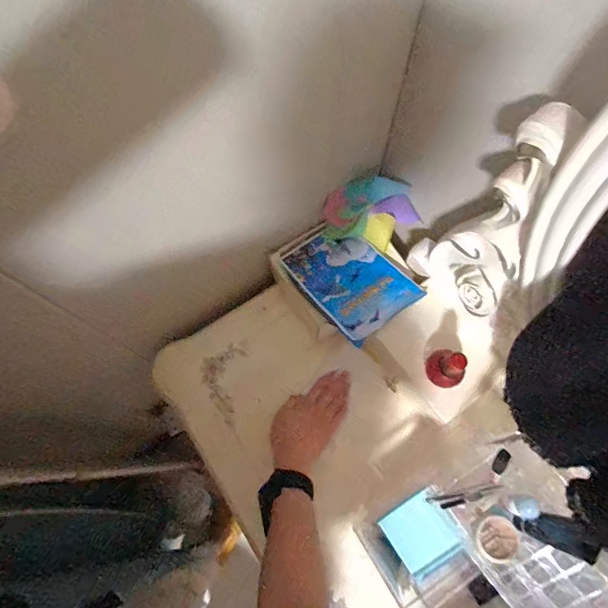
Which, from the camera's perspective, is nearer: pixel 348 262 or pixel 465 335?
pixel 465 335

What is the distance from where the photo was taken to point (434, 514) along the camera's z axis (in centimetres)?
52.4

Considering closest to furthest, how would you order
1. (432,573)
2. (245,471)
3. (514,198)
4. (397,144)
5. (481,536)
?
(514,198) → (481,536) → (432,573) → (397,144) → (245,471)

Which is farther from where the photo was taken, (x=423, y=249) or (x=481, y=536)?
(x=423, y=249)

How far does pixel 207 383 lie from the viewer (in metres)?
0.664

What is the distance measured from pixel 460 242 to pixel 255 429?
0.435 m

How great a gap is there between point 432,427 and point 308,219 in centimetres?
38.4

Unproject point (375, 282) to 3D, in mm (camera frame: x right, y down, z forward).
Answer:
(112, -34, 633)

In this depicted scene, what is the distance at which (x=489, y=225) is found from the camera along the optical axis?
1.447ft

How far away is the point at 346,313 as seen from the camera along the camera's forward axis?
24.19 inches

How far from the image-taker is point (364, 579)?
56.2cm

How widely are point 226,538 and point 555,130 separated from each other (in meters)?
1.215

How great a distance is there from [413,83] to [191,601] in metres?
1.126

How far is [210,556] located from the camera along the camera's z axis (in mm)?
1116

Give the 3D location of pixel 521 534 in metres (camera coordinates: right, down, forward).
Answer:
(0.251, 0.266, 0.468)

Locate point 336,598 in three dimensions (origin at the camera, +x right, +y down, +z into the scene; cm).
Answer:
(4.4, 40.7, 56.0)

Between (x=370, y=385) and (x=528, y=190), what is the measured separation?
39.2 cm

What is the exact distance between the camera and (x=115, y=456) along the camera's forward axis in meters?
0.712

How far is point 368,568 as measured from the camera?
566 mm

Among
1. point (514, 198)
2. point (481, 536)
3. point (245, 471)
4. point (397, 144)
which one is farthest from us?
point (245, 471)

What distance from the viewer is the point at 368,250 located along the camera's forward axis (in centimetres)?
66.3

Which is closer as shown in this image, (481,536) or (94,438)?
(481,536)

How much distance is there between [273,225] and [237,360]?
23.2cm
